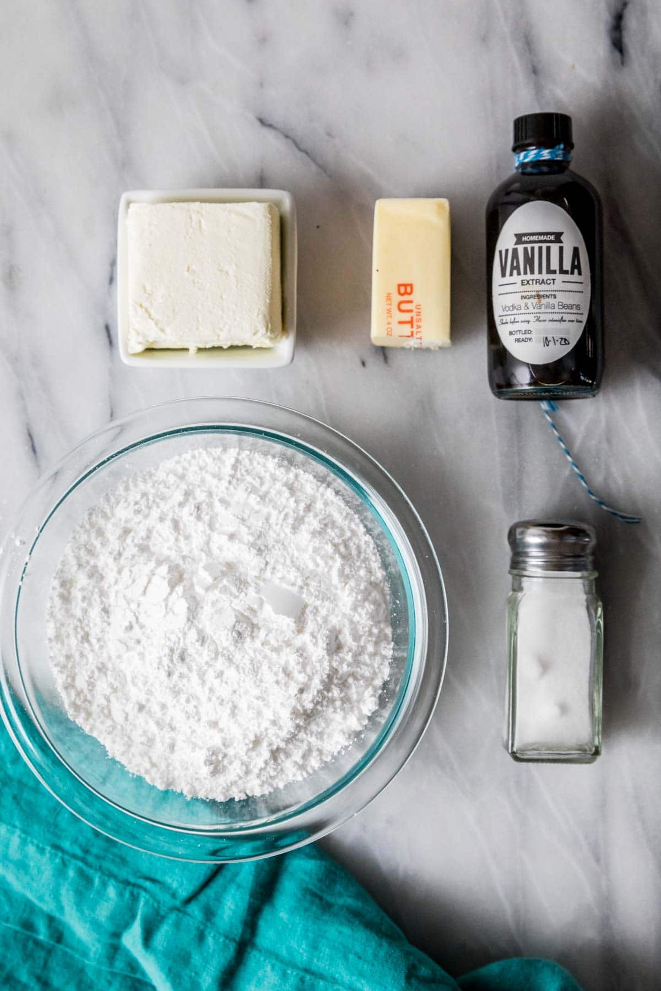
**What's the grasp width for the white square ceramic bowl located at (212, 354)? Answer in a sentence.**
The white square ceramic bowl located at (212, 354) measures 77 millimetres across.

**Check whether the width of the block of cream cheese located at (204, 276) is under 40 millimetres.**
No.

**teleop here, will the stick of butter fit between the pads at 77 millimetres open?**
Yes.

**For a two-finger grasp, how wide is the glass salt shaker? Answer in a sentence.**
From the image, the width of the glass salt shaker is estimated at 39 millimetres.

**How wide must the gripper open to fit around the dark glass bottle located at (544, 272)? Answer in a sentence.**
From the image, the width of the dark glass bottle located at (544, 272) is estimated at 47 millimetres.

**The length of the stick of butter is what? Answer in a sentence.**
The actual length of the stick of butter is close to 62 millimetres.

